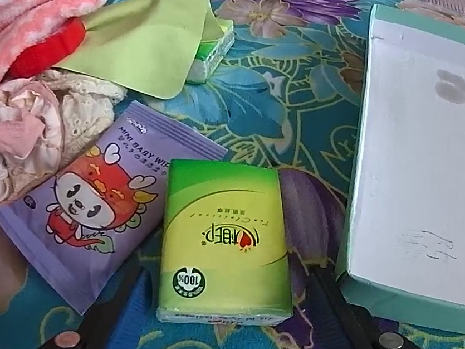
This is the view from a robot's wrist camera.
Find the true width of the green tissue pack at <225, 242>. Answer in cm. Approx. 4.5 cm.
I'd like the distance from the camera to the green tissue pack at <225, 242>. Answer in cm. Approx. 12.1 cm.
